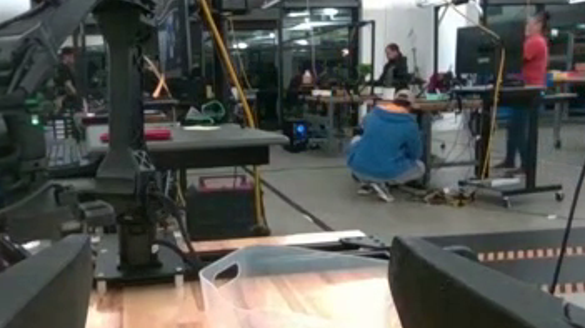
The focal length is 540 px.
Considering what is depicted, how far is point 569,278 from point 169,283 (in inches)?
109.50

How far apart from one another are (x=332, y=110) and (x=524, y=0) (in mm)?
2097

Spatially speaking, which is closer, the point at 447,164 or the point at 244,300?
the point at 244,300

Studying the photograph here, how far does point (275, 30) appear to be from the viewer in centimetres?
556.8

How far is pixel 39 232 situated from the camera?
0.50m

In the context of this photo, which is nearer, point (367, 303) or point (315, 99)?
point (367, 303)

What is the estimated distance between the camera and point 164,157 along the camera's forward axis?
1150 mm

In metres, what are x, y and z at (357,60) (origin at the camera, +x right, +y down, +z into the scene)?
(0.628, -1.042, 5.631)

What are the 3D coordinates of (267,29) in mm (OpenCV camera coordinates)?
(-271, -1380, 5554)

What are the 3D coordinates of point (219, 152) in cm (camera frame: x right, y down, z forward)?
(-16.6, -2.6, 119.6)

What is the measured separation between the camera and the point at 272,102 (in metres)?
5.68

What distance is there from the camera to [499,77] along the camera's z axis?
13.929ft

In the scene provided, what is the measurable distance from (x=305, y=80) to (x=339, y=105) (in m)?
0.43

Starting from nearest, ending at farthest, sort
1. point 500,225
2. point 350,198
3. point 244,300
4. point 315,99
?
point 244,300
point 500,225
point 350,198
point 315,99

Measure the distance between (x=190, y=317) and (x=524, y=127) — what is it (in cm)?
426.6

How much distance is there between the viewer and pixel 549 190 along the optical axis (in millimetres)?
4227

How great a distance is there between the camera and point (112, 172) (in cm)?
69.1

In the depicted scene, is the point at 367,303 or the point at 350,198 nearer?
the point at 367,303

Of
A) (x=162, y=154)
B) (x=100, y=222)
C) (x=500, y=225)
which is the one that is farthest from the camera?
(x=500, y=225)

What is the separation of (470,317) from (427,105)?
4561 millimetres

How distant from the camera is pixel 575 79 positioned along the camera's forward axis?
5258 mm

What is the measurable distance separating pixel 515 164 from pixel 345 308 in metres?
4.34

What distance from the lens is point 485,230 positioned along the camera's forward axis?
3.75 m
